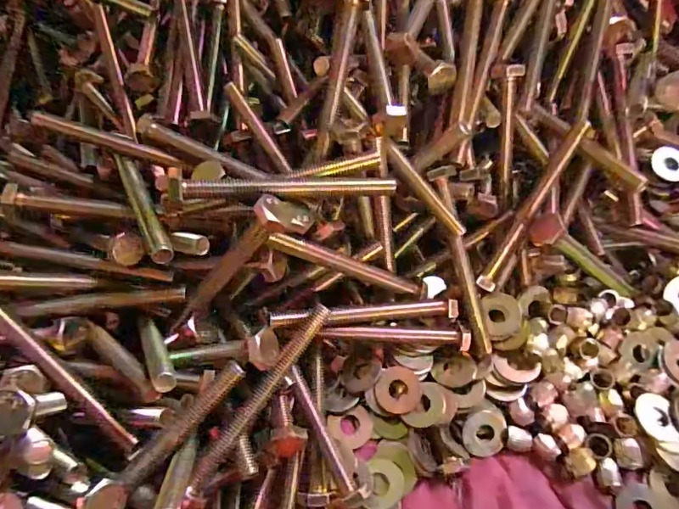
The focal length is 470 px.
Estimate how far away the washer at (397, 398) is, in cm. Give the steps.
Edges: (397, 366), (397, 415)
Physical span ≈ 2.7 cm
Span in the image = 415 − 366 = 49 px
Depth = focal length × physical span / span in the image = 470 × 2.7 / 49 = 25.9 cm
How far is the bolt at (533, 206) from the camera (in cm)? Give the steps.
Edges: (581, 121), (483, 289)
Physical span ≈ 10.9 cm
Span in the image = √((581 − 483)² + (289 − 121)²) = 194 px
Depth = focal length × physical span / span in the image = 470 × 10.9 / 194 = 26.4 cm
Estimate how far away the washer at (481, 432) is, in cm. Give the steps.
Edges: (484, 408), (484, 457)
Physical span ≈ 2.6 cm
Span in the image = 457 − 408 = 49 px
Depth = focal length × physical span / span in the image = 470 × 2.6 / 49 = 24.9 cm
